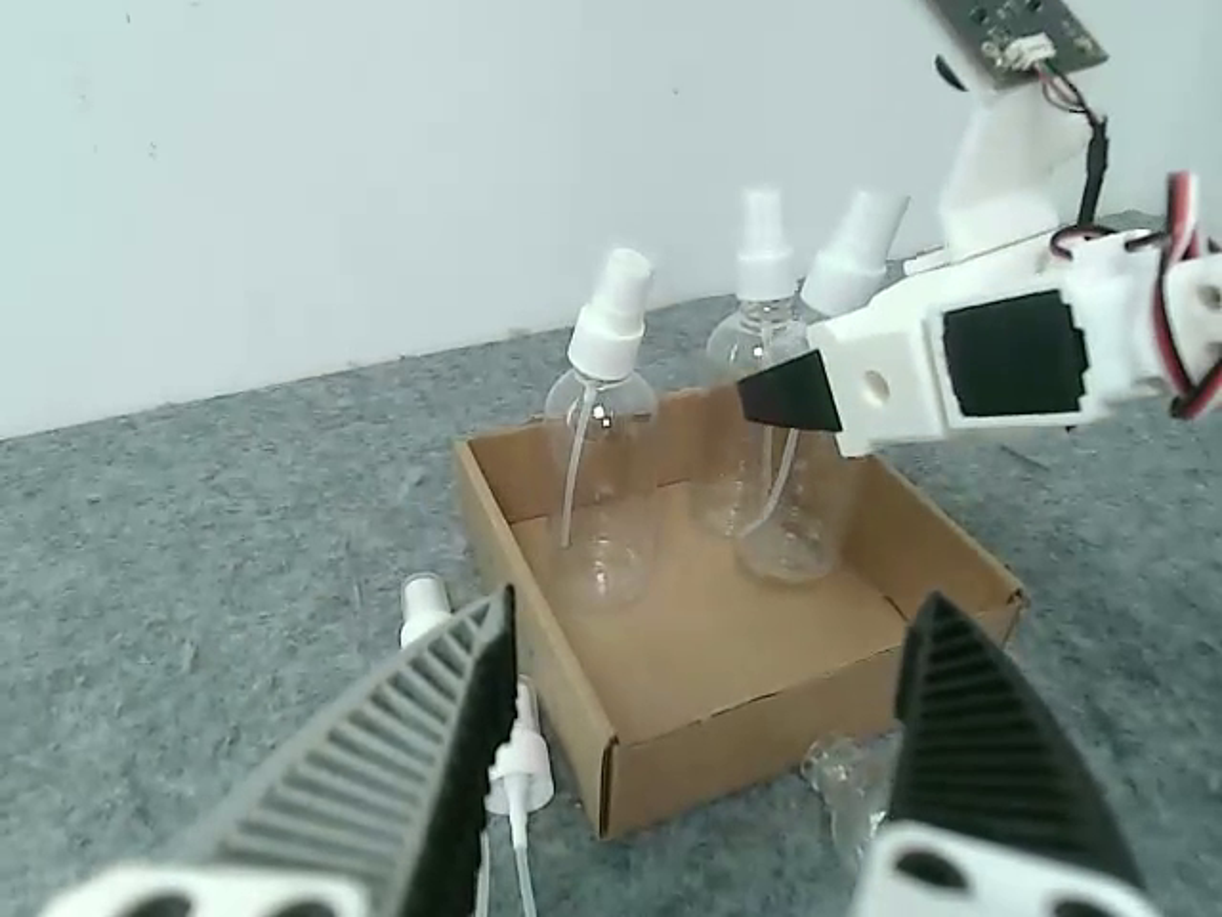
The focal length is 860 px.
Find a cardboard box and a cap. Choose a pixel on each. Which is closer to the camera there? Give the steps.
Cardboard box: at (684, 696), depth ≈ 37.2 cm
Cap: at (608, 333), depth ≈ 31.4 cm
Depths: 31.4 < 37.2
Closer: cap
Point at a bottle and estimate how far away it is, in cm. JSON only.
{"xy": [600, 411], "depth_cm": 34.3}
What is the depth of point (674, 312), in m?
0.659
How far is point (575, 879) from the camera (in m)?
0.296
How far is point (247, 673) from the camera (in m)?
0.377
